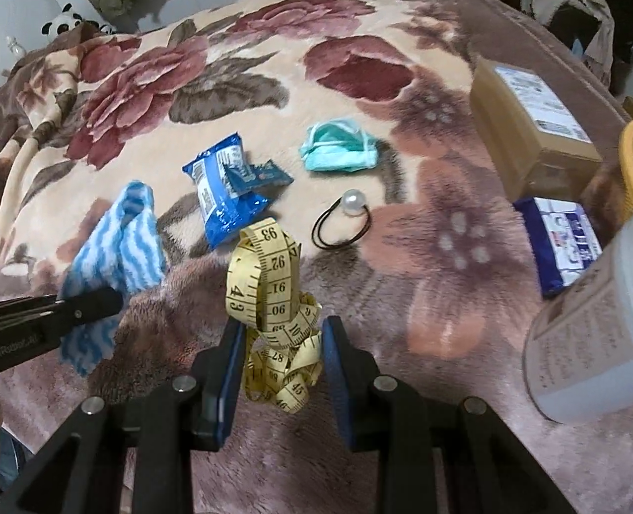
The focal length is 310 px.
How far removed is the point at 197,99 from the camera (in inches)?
18.66

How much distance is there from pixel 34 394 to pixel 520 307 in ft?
1.71

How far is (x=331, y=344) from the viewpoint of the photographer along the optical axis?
0.10 meters

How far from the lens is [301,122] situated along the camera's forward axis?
342mm

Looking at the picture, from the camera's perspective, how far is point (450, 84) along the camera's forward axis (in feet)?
1.16

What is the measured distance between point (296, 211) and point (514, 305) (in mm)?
216

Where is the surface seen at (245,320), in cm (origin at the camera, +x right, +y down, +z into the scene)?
(-2.7, 2.4, 11.1)

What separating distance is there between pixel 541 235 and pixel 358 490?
25.0 centimetres

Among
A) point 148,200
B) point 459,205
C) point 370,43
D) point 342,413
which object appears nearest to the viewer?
point 342,413

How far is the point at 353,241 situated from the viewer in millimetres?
256

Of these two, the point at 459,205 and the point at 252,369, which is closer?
the point at 252,369

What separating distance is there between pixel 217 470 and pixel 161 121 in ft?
1.85

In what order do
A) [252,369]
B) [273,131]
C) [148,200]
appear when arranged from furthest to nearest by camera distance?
[273,131] → [148,200] → [252,369]

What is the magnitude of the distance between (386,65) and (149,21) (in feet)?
5.32

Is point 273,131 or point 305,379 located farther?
point 273,131

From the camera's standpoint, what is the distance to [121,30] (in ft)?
3.65

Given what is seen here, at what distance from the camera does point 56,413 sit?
0.21m

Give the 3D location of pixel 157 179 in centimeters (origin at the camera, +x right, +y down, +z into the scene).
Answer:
(-22.5, -11.1, 38.4)

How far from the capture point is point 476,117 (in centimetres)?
31.5

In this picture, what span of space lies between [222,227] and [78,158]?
23.00 inches

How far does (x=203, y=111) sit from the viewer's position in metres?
0.44

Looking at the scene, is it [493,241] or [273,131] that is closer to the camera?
[493,241]

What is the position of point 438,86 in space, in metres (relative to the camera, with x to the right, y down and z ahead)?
(0.175, -0.231, 0.351)
